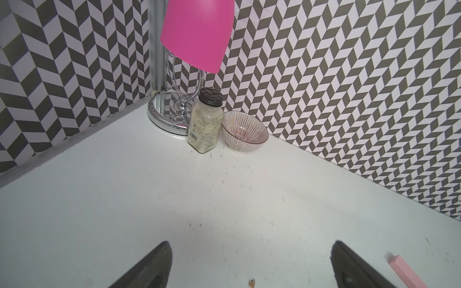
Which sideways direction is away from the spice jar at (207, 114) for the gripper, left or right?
right

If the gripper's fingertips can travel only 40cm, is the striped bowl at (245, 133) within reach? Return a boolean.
true

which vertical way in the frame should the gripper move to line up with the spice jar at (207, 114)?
up

